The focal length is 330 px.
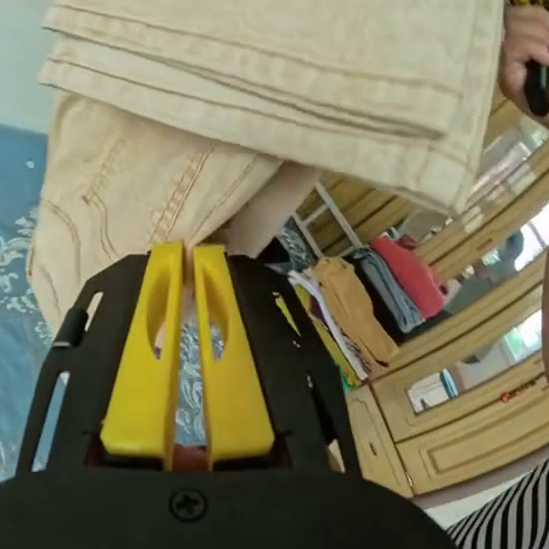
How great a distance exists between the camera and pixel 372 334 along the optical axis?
3.846 ft

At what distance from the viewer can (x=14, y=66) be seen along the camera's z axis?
63.7cm

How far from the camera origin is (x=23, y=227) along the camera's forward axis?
68.2 centimetres

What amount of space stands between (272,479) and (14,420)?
670 mm

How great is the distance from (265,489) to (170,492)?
1.7cm

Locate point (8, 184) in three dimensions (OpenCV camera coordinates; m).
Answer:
(-0.730, -0.255, 0.694)

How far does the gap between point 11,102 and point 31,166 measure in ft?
0.804

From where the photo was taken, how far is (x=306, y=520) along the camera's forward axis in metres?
0.050

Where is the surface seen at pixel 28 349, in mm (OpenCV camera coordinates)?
(-507, 169, 554)

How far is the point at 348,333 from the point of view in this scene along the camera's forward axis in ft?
3.690

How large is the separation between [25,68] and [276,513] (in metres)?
1.151

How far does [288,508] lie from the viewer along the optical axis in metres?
0.051

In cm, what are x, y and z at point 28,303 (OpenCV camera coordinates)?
(-55.5, 7.5, 61.1)

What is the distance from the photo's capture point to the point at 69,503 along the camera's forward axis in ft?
0.135

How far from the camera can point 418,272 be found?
4.476ft

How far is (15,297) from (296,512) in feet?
2.613

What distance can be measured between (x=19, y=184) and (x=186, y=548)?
1.022 metres

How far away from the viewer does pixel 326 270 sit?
114.9 cm
